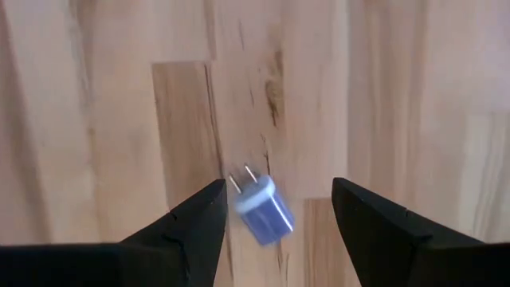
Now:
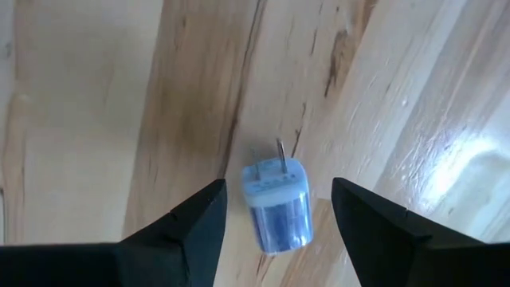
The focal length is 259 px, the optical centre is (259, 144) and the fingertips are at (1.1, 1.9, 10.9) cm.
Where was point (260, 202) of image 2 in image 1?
[245, 208]
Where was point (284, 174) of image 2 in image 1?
[256, 184]
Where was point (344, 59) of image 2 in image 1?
[277, 97]
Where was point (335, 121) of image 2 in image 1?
[291, 142]
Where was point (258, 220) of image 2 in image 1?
[248, 222]
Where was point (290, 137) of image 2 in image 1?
[262, 160]
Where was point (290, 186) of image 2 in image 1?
[260, 193]
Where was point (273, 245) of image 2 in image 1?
[264, 237]
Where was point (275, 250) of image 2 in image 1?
[267, 242]
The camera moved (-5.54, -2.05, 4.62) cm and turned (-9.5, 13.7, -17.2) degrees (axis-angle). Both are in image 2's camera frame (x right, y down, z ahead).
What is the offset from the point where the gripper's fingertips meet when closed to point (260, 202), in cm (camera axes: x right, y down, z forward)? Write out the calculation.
Match in image 1: (245, 208)
Lens distortion: small
With the camera's turn undone = (245, 208) rotated by (9.5, -13.7, 17.2) degrees = (170, 150)
Parallax in x = 170 − 260 = -90 px
Pixels from centre = 170 − 259 = -89 px
Depth = (focal length × move right − pixels from centre × move ahead) / parallax = (259 × (-5.54) − (-89) × 4.62) / (-90) = (-1434.86 − (-411.18)) / (-90) = -1023.68 / (-90) = 11.4 cm
Right of the camera = (x − centre x) × depth / focal length = (260 − 259) × 11.4 / 259 = 0.0 cm
Down from the camera = (y − centre y) × depth / focal length = (202 − 144) × 11.4 / 259 = 2.6 cm
Offset = (right, down, depth) − fingertips = (0.0, 2.6, 11.4) − (1.1, 1.9, 10.9) = (-1.1, 0.7, 0.5) cm
Between the fingers? yes
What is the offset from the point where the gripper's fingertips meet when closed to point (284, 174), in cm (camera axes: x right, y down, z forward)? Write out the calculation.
Match in image 1: (256, 184)
Lens distortion: small
With the camera's turn undone = (256, 184) rotated by (9.5, -13.7, 17.2) degrees = (188, 130)
Parallax in x = 188 − 284 = -96 px
Pixels from centre = 188 − 259 = -71 px
Depth = (focal length × move right − pixels from centre × move ahead) / parallax = (259 × (-5.54) − (-71) × 4.62) / (-96) = (-1434.86 − (-328.02)) / (-96) = -1106.84 / (-96) = 11.5 cm
Right of the camera = (x − centre x) × depth / focal length = (284 − 259) × 11.5 / 259 = 1.1 cm
Down from the camera = (y − centre y) × depth / focal length = (174 − 144) × 11.5 / 259 = 1.3 cm
Offset = (right, down, depth) − fingertips = (1.1, 1.3, 11.5) − (1.1, 1.9, 10.9) = (0.0, -0.6, 0.6) cm
Between the fingers? maybe
